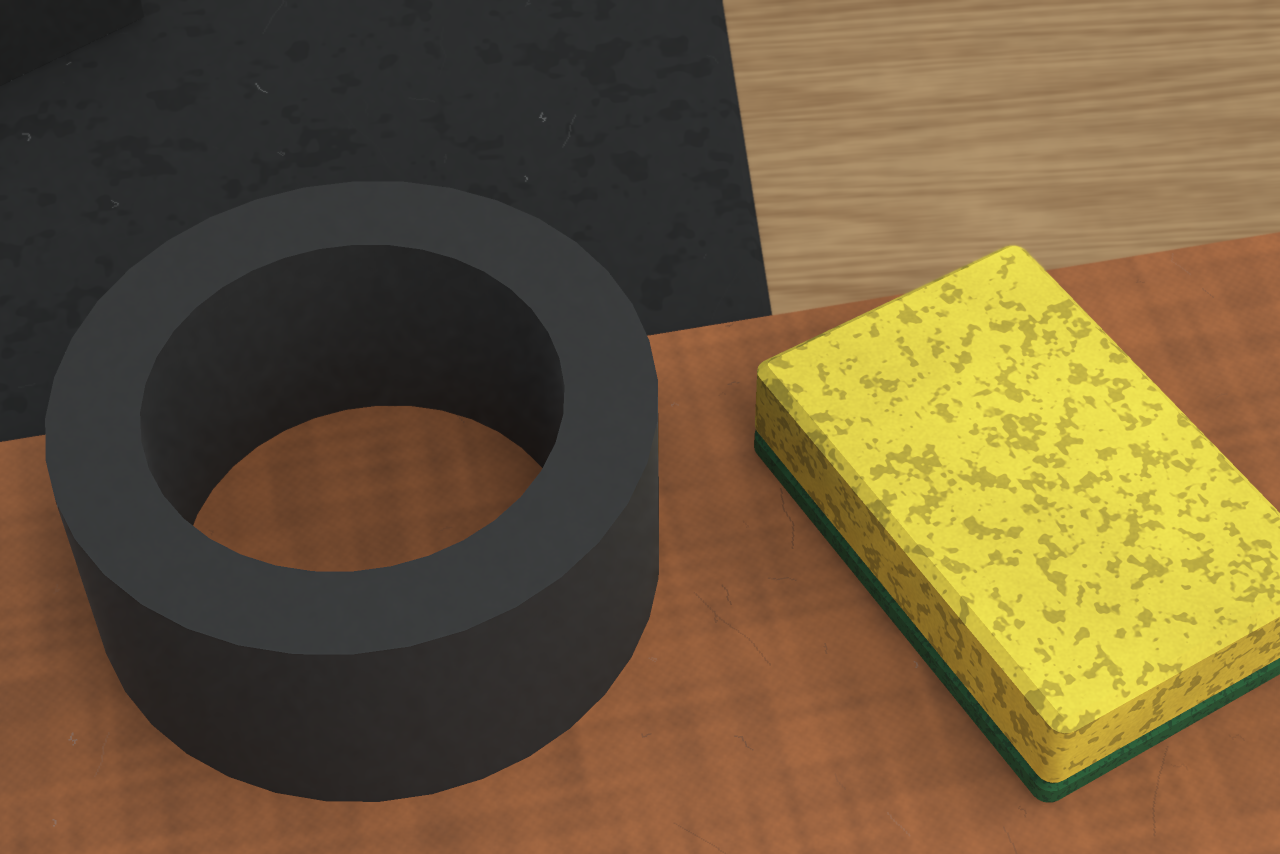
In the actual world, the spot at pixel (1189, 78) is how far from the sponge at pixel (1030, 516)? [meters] about 1.546 m
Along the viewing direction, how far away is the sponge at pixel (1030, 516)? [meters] about 0.440 m
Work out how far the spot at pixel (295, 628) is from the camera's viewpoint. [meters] about 0.400 m
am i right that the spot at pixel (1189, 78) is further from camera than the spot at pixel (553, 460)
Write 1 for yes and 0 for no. 1
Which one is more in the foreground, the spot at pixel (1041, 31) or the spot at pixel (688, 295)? the spot at pixel (688, 295)
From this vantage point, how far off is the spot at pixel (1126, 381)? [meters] about 0.460 m
